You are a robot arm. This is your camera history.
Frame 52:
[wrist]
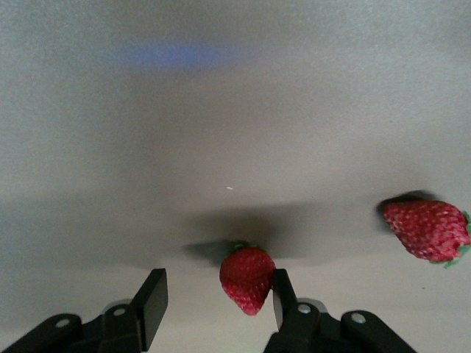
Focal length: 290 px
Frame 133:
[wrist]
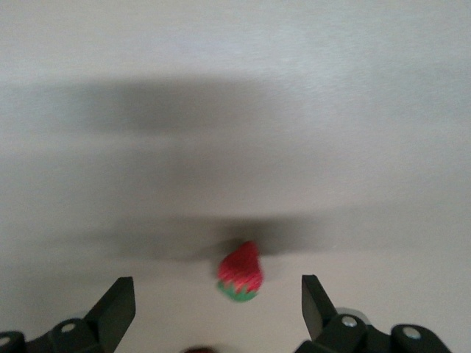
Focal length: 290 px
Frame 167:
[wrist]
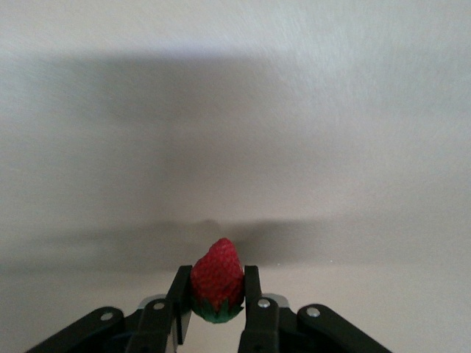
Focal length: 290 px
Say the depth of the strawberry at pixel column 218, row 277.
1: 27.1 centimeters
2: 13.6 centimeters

2: 13.6 centimeters

